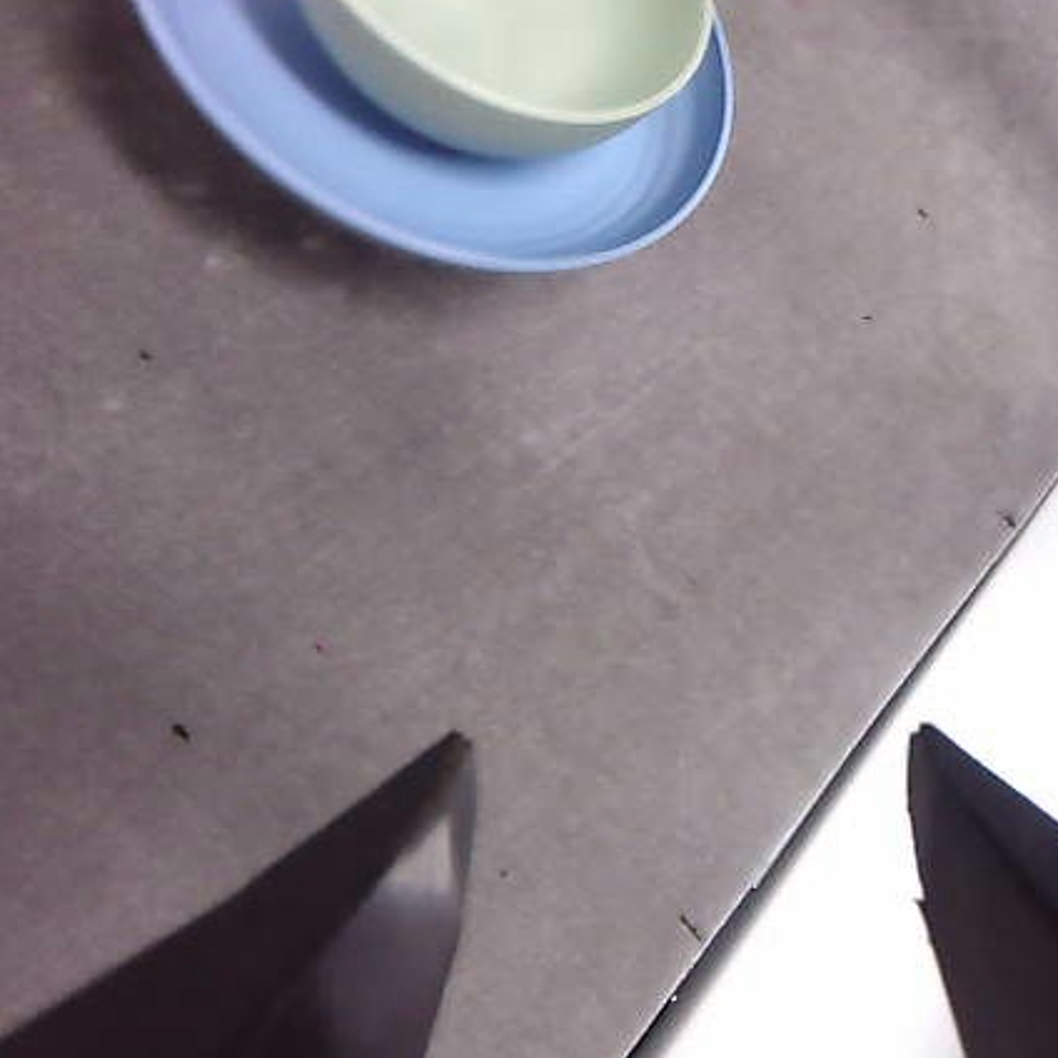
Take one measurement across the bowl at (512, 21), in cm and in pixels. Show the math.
Real span ~ 14.2 cm
Edge pixels: (310, 23), (712, 23)
Span in pixels = 712 - 310 = 402 px
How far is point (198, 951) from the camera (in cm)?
7.9
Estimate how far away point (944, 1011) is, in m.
0.36
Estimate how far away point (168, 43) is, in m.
0.34
